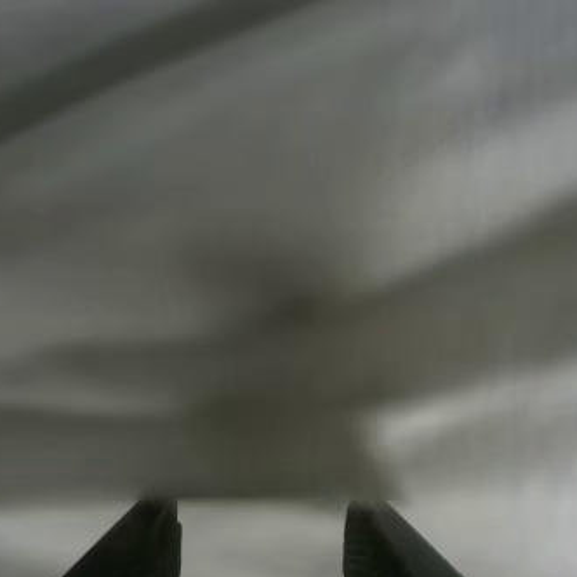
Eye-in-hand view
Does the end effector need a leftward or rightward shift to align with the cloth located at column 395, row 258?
Right for the cloth located at column 395, row 258.

